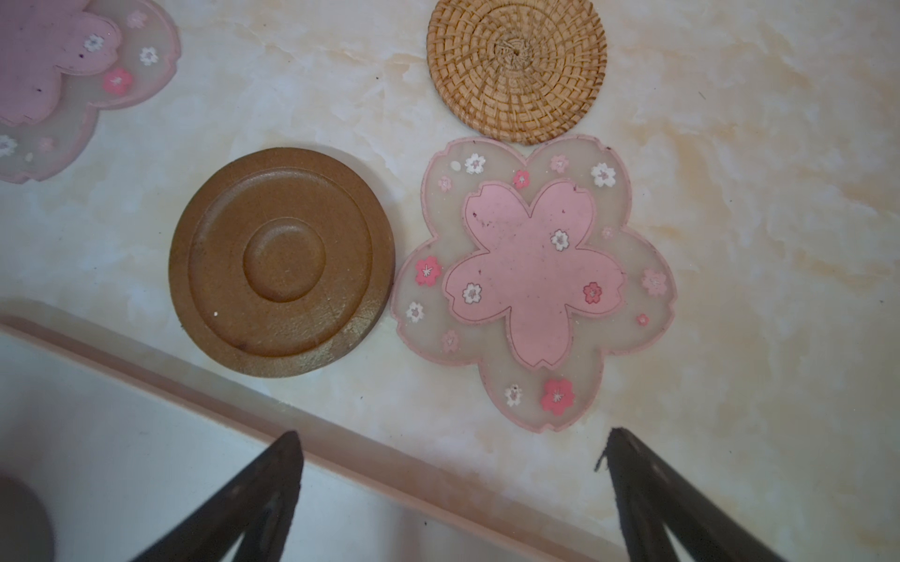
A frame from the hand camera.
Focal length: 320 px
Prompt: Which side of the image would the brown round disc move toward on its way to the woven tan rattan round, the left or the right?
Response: right

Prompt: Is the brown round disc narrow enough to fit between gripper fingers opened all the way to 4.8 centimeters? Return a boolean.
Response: False

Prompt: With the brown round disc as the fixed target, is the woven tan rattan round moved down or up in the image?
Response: down

